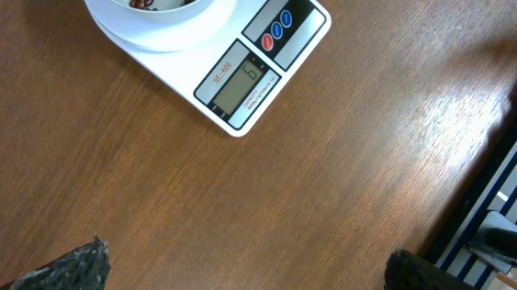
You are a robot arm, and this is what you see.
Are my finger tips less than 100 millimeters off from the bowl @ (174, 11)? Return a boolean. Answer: False
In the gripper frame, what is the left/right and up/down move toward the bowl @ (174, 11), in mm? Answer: 55 millimeters left / 73 millimeters up.
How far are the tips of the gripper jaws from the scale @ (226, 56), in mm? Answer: 223 millimeters.
